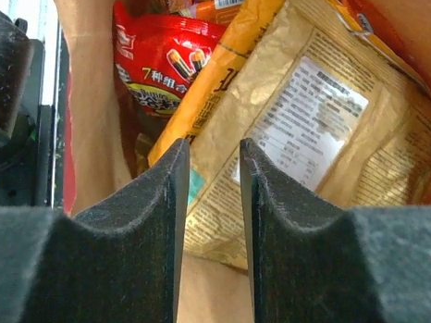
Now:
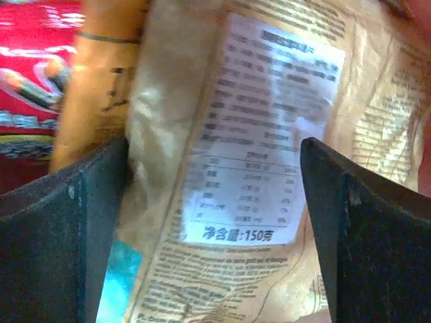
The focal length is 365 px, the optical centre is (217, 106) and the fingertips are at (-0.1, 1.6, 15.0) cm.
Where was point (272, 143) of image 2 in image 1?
[305, 141]
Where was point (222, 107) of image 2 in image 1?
[281, 107]
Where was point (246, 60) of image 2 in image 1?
[304, 85]
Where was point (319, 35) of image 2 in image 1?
[354, 85]
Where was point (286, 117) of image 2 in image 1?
[318, 128]
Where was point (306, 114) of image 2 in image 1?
[332, 131]
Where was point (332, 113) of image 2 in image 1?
[350, 138]
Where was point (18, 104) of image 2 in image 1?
[171, 70]
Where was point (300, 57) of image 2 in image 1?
[338, 95]
